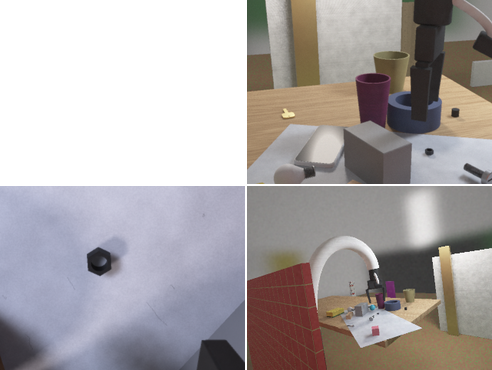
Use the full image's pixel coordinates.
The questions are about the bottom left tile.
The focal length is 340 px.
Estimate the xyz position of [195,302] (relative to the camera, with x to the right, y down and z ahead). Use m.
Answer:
(0.043, 0.015, 0.209)

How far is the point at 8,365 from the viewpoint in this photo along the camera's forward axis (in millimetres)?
216

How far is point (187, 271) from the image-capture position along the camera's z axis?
0.20 m

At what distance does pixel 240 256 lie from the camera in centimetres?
19.9

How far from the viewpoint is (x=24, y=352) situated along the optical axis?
213mm

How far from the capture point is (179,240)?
0.19 metres

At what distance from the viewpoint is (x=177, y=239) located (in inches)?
7.52

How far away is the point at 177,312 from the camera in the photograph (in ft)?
0.69

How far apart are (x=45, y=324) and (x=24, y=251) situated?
1.89 inches

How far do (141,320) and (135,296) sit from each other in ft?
0.06

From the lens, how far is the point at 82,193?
0.17 metres

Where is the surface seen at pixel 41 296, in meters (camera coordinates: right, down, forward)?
(-0.047, 0.011, 0.198)

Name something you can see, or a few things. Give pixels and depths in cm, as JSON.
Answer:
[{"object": "nut", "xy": [102, 268], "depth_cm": 18.9}]
